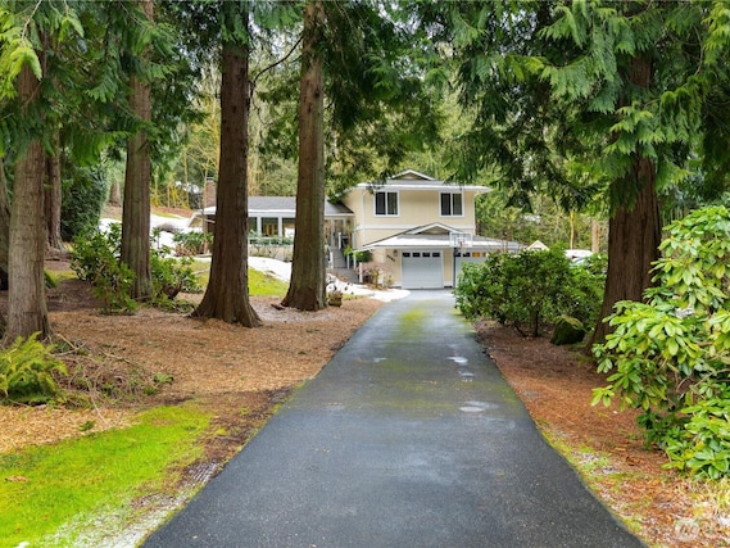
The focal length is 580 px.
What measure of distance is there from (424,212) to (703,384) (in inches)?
1268

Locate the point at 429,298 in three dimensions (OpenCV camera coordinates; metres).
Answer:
(2.91, 1.10, 26.25)

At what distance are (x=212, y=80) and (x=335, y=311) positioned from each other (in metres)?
7.64

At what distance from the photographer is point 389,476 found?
4473mm

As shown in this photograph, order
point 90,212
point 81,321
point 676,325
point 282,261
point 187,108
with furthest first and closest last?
point 282,261, point 90,212, point 187,108, point 81,321, point 676,325

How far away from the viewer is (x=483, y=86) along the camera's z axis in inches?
301

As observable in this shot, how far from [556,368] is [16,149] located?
7.97 meters

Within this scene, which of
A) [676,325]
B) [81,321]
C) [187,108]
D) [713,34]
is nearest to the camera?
[676,325]

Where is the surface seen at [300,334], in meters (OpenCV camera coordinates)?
(-1.41, 1.33, 12.95)

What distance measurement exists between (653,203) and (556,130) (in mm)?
3472

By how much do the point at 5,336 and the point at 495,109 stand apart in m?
7.01

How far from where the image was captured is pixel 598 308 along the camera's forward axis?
39.4 feet

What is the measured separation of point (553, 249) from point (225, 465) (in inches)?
378

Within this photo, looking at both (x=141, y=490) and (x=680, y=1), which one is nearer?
(x=141, y=490)

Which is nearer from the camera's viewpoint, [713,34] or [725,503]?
[725,503]

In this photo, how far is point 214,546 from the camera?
133 inches

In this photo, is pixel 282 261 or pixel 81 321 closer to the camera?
pixel 81 321

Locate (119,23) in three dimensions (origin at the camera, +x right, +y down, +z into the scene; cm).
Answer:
(-265, -271, 639)

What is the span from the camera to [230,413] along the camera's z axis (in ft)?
20.9

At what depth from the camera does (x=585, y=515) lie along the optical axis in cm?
377

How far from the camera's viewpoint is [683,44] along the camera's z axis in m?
6.87

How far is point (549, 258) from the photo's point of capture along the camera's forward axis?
486 inches

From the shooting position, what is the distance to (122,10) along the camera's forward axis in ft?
20.8
